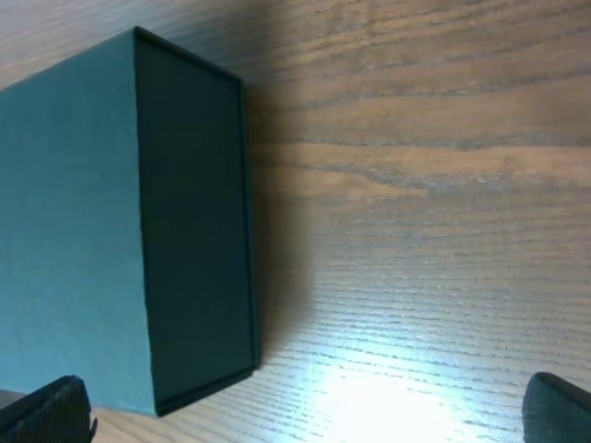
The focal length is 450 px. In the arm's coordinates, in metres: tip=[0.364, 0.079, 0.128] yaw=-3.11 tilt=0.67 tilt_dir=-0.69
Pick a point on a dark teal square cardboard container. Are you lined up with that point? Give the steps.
Dark teal square cardboard container: at (97, 280)
Where the gripper would land if lowered straight down: (450, 317)
Error right in the picture ~ -0.149 m
Error up in the picture ~ 0.017 m
Picture right, in the arm's axes = (cos(yaw), sin(yaw)) = (cos(-3.11), sin(-3.11)) = (-1.000, -0.032)
Picture up, in the arm's axes = (-sin(yaw), cos(yaw)) = (0.032, -1.000)
Move = error right * picture right + error up * picture up = -0.149 * (-1.000, -0.032) + 0.017 * (0.032, -1.000) = (0.150, -0.012) m
Goal = tip + move = (0.364, 0.079) + (0.150, -0.012) = (0.514, 0.067) m
Distance to move = sqrt(0.150**2 + (-0.012)**2) = 0.150 m
Lined up (within 0.02 m)? 0.150 >= 0.02, so no
